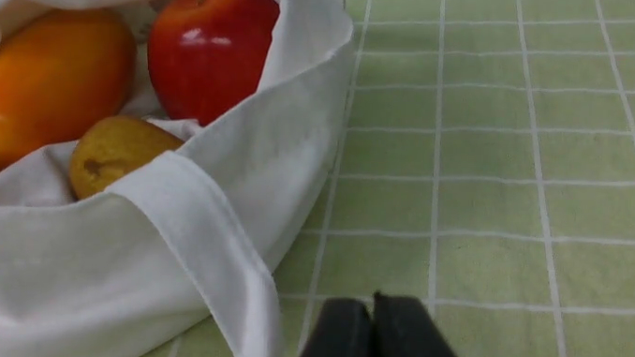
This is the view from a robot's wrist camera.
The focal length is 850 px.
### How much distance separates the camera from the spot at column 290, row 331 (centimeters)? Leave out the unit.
32.9

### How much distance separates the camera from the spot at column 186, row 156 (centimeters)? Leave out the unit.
28.2

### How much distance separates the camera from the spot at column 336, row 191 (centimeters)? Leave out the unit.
39.4

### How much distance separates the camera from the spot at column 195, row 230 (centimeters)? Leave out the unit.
25.7

